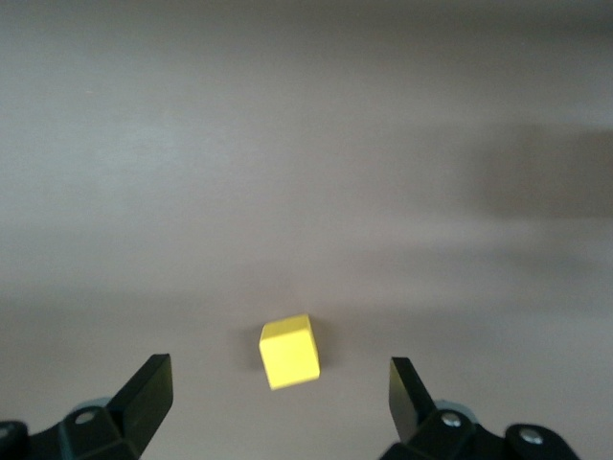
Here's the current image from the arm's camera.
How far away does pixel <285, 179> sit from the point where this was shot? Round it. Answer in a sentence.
The camera sees pixel <285, 179> at a depth of 15 inches.
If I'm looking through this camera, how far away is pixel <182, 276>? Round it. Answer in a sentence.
The range from the camera to pixel <182, 276> is 16 inches.
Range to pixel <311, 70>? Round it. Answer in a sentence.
The distance between the camera and pixel <311, 70> comes out to 15 inches.
